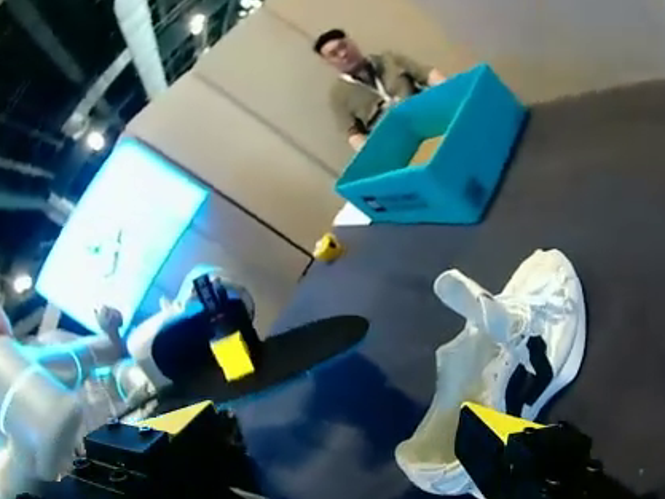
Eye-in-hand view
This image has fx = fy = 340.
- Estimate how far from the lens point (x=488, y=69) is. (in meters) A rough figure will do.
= 0.5
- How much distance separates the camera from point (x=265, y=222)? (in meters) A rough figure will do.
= 2.1
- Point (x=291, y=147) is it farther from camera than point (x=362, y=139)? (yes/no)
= yes
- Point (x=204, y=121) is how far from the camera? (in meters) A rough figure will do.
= 1.9
